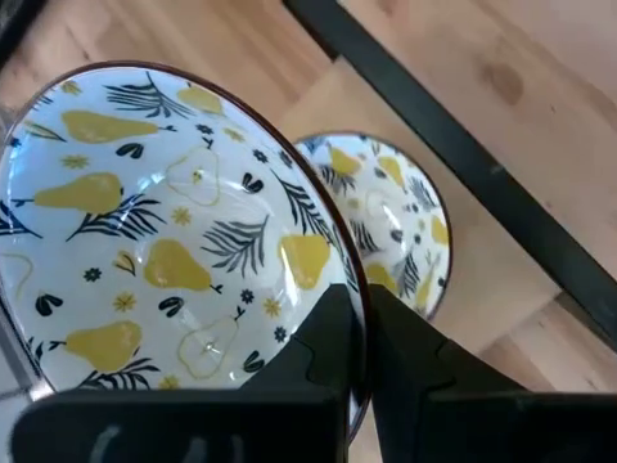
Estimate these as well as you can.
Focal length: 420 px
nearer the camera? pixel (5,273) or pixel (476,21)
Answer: pixel (5,273)
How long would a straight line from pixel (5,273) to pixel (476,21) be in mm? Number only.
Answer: 300
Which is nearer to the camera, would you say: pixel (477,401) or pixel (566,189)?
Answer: pixel (477,401)
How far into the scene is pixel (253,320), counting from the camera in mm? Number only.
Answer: 158
